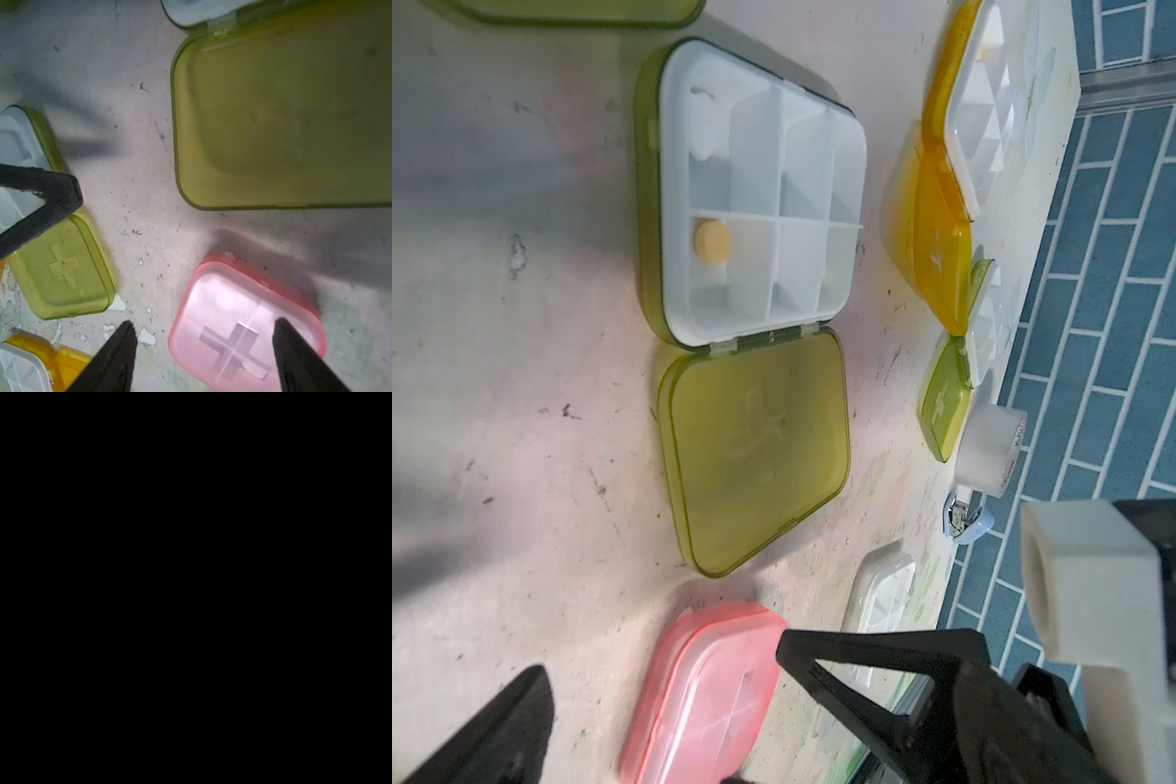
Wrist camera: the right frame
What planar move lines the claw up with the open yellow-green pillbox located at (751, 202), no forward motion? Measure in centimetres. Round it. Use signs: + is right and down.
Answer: 0, -8
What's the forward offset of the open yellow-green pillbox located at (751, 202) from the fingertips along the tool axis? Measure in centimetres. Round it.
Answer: 8
